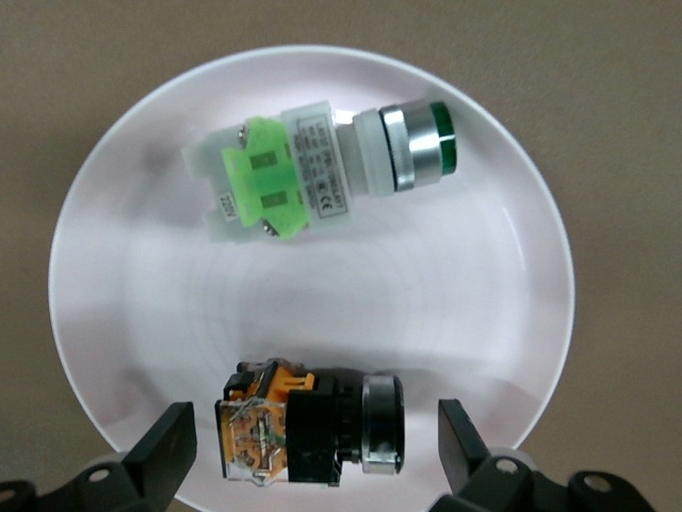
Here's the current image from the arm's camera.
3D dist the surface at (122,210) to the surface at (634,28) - 18.7 cm.
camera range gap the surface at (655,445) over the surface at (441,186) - 3.0 cm.
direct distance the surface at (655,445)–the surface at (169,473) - 19.7 cm.
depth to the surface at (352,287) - 16.0 cm.
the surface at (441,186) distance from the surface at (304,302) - 6.8 cm.
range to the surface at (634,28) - 13.7 cm.
